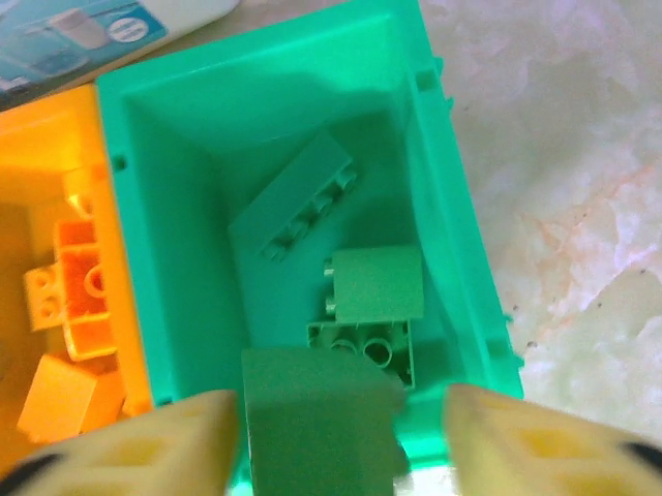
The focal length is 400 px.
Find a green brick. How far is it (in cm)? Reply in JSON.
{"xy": [316, 413], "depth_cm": 8.6}
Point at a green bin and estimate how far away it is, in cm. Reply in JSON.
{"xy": [445, 207], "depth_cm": 13.0}
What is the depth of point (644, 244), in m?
0.19
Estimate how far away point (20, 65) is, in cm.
19.7
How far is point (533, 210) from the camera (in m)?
0.20
